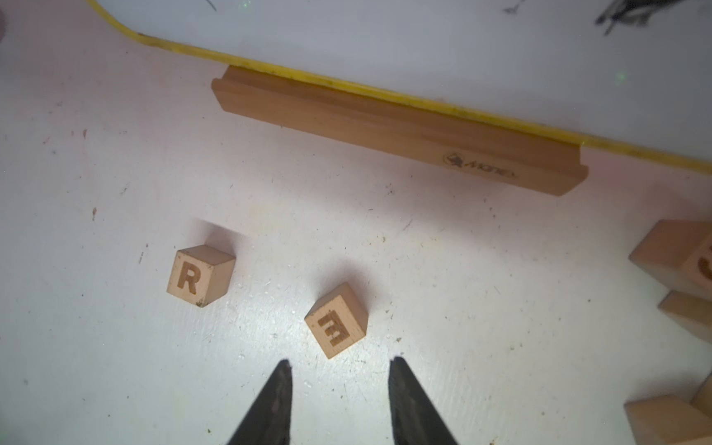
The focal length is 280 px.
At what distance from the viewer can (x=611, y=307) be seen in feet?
0.618

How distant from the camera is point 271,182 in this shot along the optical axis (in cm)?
20.9

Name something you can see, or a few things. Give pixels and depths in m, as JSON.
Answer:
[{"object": "wooden holder", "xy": [397, 131], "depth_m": 0.146}]

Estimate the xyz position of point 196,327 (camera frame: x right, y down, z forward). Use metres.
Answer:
(-0.130, 0.079, 0.221)

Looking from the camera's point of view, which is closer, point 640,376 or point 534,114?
point 534,114

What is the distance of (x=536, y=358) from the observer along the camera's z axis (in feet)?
0.641

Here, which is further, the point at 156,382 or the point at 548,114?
the point at 156,382

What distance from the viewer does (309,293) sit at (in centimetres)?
21.0

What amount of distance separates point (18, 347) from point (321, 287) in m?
0.286

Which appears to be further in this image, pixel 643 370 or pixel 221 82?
pixel 643 370

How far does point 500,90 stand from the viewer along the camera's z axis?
13.1cm

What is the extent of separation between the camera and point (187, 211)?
217mm

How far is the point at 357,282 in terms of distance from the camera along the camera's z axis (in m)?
0.206

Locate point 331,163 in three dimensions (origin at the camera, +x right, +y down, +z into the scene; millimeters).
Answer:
(-19, -40, 204)

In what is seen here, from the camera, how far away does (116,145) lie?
0.724 ft

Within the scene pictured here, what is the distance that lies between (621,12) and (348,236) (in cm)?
16.4

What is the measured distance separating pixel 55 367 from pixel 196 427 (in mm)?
141

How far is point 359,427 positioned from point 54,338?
27.3 cm
